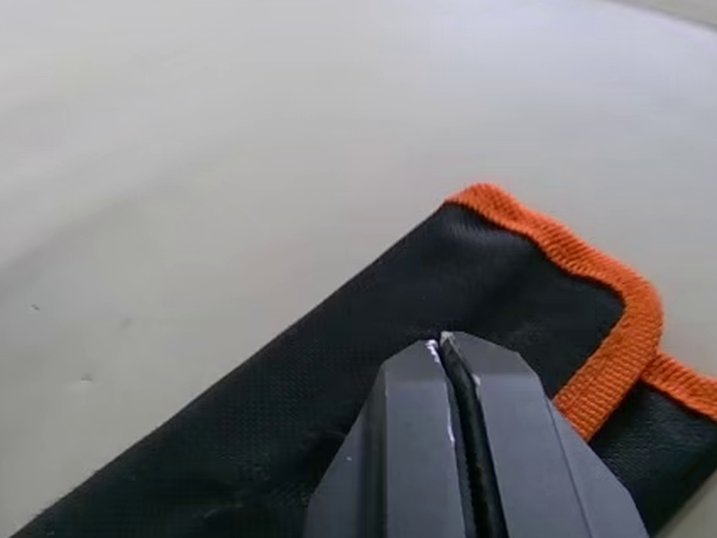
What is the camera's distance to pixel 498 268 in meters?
0.133

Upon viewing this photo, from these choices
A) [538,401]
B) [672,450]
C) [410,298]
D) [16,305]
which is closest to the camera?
[538,401]

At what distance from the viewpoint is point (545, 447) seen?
6.5cm

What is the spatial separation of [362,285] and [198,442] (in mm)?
46

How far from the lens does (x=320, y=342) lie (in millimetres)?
127

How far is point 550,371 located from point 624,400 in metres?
0.013

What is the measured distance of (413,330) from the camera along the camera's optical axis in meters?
0.125

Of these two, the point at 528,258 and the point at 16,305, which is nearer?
the point at 528,258

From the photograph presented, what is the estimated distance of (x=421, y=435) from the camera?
2.63 inches

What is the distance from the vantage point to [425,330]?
12.4 cm

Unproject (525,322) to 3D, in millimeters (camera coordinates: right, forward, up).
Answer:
(31, 122, -10)

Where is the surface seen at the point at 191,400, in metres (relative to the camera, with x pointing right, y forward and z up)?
(-0.033, 0.131, -0.026)

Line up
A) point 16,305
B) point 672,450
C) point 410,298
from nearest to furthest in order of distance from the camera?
point 672,450 → point 410,298 → point 16,305

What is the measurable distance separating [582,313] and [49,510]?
0.103m

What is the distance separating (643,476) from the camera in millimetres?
100

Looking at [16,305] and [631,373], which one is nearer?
[631,373]

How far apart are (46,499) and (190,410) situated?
33 mm

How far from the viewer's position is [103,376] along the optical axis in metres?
0.148

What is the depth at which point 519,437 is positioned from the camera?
66 millimetres

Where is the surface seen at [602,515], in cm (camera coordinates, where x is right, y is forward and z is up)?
(2.3, 6.0, -2.3)

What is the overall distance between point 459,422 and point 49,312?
13.3 centimetres

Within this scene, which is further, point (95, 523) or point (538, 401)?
point (95, 523)
